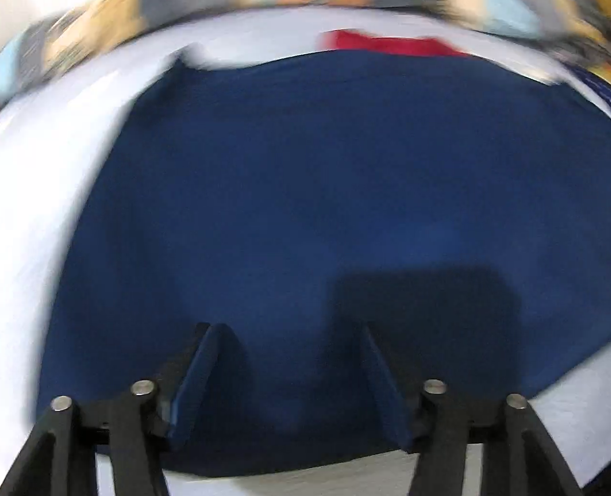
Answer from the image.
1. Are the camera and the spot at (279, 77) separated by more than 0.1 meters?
yes
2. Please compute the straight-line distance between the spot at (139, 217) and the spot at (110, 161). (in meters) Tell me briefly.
approx 0.067 meters
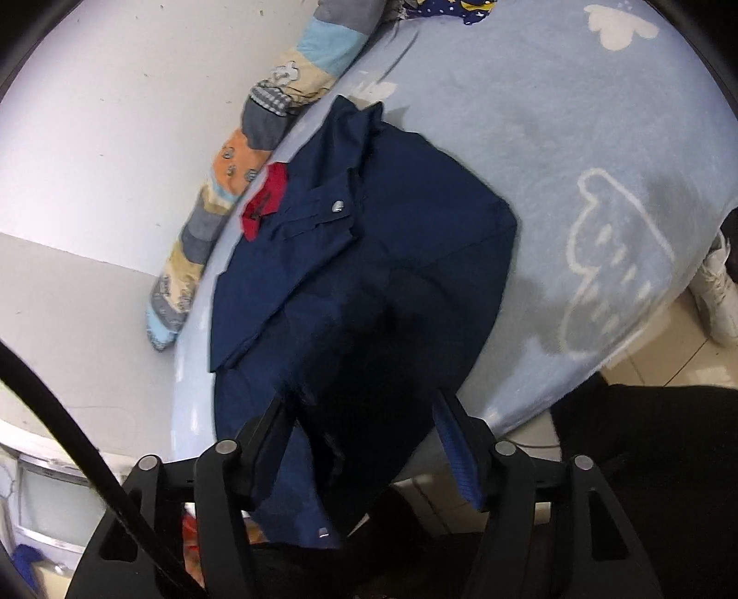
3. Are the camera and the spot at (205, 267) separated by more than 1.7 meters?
no
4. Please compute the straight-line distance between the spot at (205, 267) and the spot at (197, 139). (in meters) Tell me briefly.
approx 0.642 meters
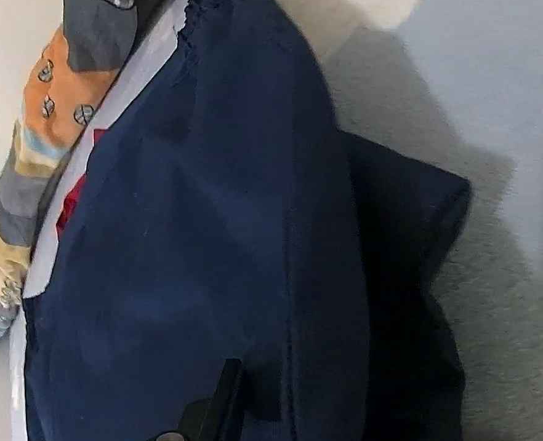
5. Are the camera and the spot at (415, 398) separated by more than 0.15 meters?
no
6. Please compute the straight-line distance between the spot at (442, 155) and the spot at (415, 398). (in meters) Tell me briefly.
approx 0.062 meters
